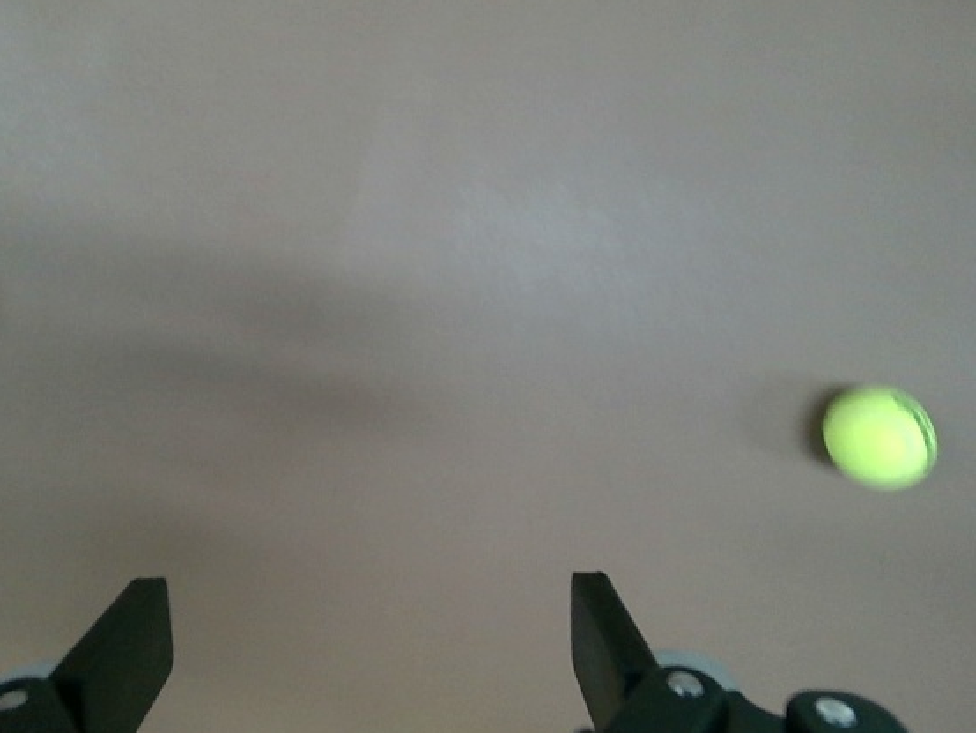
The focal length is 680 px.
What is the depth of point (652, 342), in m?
0.508
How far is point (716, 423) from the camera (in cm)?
51.4
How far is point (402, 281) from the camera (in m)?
0.508
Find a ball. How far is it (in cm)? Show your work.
Position in the image: (879, 437)
Edge pixels: (879, 386), (879, 488)
Span in the image = 488 - 386 = 102 px
Physical span ≈ 7.2 cm
Distance = focal length · physical span / span in the image = 680 · 7.2 / 102 = 48.0 cm
